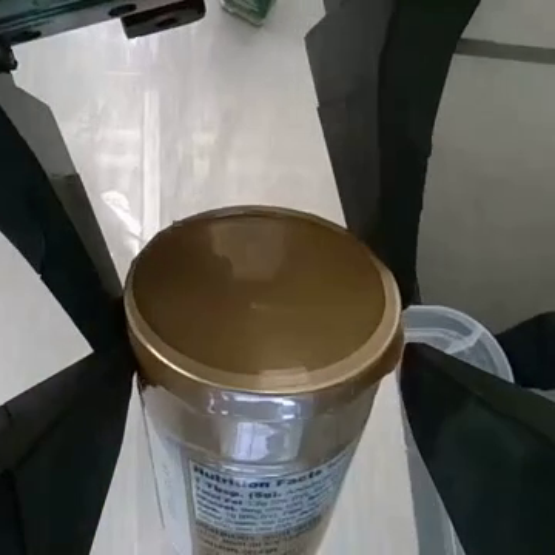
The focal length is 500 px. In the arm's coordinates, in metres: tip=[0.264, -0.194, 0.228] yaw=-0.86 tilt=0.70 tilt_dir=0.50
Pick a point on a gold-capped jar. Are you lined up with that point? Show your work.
Gold-capped jar: at (261, 330)
Spot straight below the gripper: (271, 368)
Error right in the image ≈ -0.004 m
Error up in the image ≈ 0.006 m
Image right, in the arm's axes = (cos(yaw), sin(yaw)) = (cos(-0.86), sin(-0.86)) = (0.652, -0.758)
Image up, in the arm's axes = (-sin(yaw), cos(yaw)) = (0.758, 0.652)
Move = error right × image right + error up × image up = -0.004 × (0.652, -0.758) + 0.006 × (0.758, 0.652) = (0.002, 0.007) m
New position = tip + move = (0.264, -0.194) + (0.002, 0.007) = (0.266, -0.187) m
Length of the move = √(0.002² + 0.007²) = 0.007 m
Lined up (within 0.02 m)? 0.007 < 0.02, so yes
